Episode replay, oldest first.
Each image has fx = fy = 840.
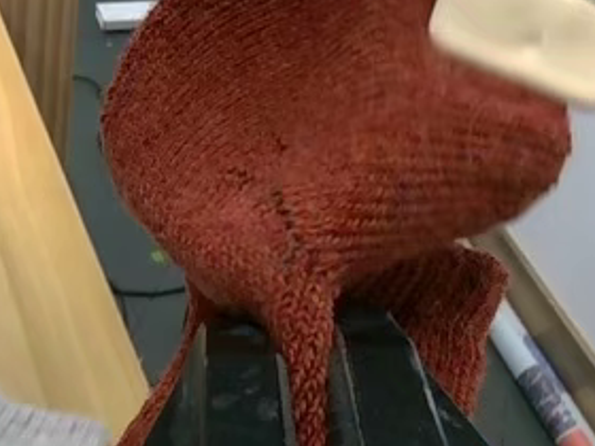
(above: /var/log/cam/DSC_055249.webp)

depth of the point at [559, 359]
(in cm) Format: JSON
{"value_cm": 115.9}
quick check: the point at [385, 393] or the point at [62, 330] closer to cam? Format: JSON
{"value": "point at [385, 393]"}
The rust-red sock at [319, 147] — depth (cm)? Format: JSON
{"value_cm": 9.3}
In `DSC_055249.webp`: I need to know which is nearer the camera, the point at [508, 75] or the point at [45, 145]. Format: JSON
{"value": "point at [508, 75]"}
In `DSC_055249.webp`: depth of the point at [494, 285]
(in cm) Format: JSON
{"value_cm": 10.1}
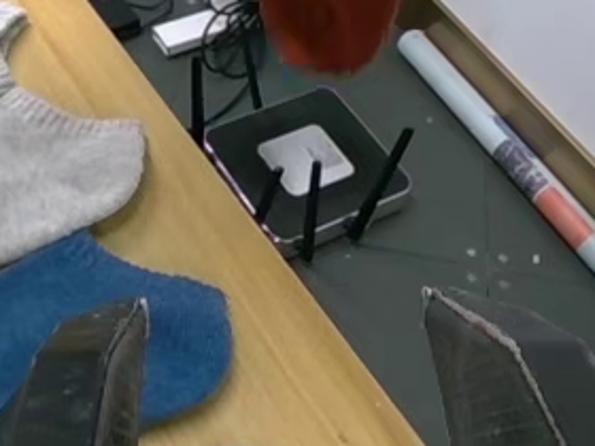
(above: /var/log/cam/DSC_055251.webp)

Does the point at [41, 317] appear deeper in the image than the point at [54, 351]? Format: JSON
{"value": true}
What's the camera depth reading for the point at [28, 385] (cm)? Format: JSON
{"value_cm": 7.4}
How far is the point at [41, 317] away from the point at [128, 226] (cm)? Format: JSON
{"value_cm": 6.1}
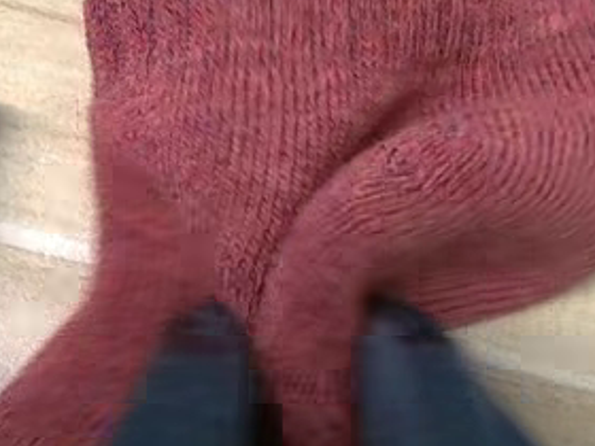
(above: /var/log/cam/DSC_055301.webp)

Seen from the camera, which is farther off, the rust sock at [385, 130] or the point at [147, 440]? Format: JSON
{"value": "rust sock at [385, 130]"}
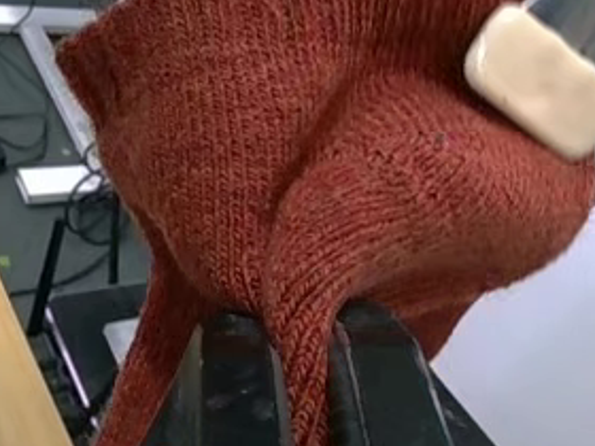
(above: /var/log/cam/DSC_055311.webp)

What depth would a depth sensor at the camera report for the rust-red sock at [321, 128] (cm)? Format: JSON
{"value_cm": 10.0}
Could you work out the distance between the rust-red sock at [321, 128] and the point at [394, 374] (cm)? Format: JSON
{"value_cm": 3.6}
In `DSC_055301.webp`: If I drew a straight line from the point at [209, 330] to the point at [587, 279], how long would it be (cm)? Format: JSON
{"value_cm": 5.8}
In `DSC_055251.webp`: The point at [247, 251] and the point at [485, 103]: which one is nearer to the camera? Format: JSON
{"value": "point at [247, 251]"}
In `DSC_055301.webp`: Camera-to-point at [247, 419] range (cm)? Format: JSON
{"value_cm": 7.2}
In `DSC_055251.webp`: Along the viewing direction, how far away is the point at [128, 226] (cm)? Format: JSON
{"value_cm": 36.3}
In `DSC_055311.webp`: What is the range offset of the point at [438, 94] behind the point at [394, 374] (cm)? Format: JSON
{"value_cm": 3.4}
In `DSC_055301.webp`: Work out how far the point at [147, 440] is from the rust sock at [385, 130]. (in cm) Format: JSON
{"value_cm": 5.2}
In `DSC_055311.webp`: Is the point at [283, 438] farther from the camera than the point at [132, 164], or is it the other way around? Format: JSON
{"value": "point at [132, 164]"}
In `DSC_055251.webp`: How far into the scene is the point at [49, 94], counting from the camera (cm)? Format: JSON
{"value_cm": 40.5}
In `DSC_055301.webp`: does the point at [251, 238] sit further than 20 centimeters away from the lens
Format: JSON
{"value": false}
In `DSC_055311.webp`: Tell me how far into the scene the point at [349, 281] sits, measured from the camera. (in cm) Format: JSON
{"value_cm": 8.7}
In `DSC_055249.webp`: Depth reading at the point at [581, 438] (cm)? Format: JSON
{"value_cm": 108.2}
